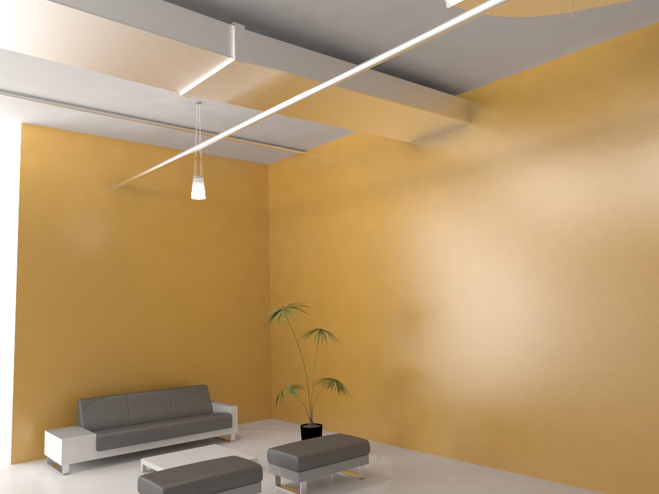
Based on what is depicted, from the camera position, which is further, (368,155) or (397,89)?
(368,155)

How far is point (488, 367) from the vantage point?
665 cm

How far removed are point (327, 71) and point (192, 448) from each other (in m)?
5.42

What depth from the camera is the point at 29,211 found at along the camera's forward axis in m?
7.72

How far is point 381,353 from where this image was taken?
797 centimetres

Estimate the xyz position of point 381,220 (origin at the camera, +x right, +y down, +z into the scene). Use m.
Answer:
(0.74, -0.37, 8.10)

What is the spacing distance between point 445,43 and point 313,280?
4.55 m

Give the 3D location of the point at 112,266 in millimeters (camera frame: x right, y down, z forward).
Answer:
(-3175, 288, 8366)

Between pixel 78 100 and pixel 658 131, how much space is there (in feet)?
21.1

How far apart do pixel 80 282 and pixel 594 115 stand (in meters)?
6.86

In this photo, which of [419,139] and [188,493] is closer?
[188,493]

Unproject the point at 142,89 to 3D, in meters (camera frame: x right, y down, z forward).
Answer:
(-2.20, -1.86, 6.71)

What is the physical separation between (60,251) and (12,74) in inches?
103

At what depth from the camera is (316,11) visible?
506 cm

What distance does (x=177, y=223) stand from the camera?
29.8 feet

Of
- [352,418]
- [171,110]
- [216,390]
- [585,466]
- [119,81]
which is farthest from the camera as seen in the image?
[216,390]

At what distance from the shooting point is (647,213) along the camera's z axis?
5420mm

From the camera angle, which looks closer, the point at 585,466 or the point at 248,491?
the point at 248,491

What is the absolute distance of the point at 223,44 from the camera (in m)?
4.79

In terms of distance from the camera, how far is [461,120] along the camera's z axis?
6.91m

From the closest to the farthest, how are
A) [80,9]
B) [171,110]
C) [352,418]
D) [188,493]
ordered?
[80,9] → [188,493] → [171,110] → [352,418]

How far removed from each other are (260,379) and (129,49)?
650 centimetres

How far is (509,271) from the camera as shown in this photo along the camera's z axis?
651cm
